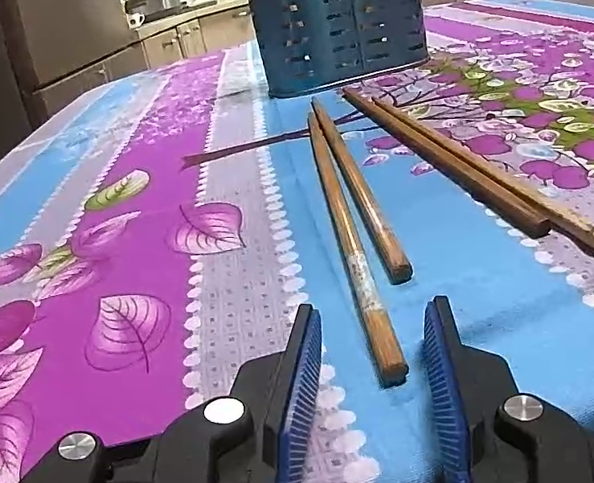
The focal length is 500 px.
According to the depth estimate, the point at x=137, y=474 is 70 mm from the camera.
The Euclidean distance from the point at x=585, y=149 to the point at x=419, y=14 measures 235 mm.
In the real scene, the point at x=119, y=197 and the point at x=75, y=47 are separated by 911 mm, point to point.
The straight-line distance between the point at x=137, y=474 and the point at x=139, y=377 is 80 mm.
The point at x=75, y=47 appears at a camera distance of 991 mm.
